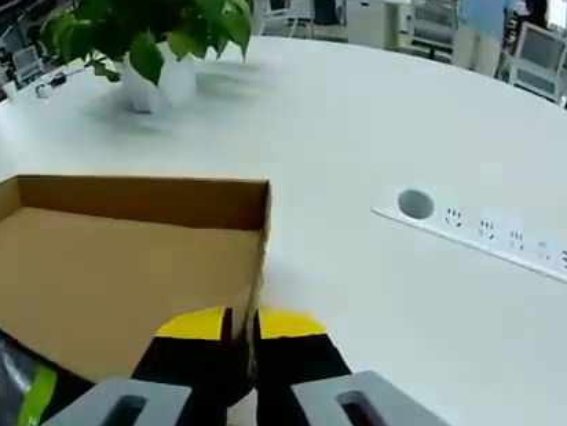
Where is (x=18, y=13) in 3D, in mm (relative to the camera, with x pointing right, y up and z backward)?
(-4715, 3559, -2590)

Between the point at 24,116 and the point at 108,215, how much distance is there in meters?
0.761

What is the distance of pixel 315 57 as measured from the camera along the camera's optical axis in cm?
62.1

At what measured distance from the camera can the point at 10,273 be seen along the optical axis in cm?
14.8

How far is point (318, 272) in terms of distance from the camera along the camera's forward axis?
9.26 inches

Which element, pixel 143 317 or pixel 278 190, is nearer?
pixel 143 317

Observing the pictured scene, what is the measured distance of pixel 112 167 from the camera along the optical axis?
349 millimetres

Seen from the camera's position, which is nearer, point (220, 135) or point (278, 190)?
point (278, 190)

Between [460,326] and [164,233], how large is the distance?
249mm

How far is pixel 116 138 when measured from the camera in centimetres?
40.5

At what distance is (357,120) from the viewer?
1.312 ft

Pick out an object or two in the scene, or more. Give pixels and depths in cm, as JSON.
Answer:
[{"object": "flat white power strip", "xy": [486, 229], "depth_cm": 25.0}]

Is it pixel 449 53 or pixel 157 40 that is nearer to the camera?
pixel 157 40

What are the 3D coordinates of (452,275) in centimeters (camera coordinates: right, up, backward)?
(15.0, -5.8, -22.2)

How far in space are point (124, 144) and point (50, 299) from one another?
0.317 m

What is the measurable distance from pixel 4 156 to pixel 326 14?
13.843 ft

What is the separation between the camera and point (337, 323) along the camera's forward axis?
0.204 metres

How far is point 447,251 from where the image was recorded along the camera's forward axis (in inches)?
9.39
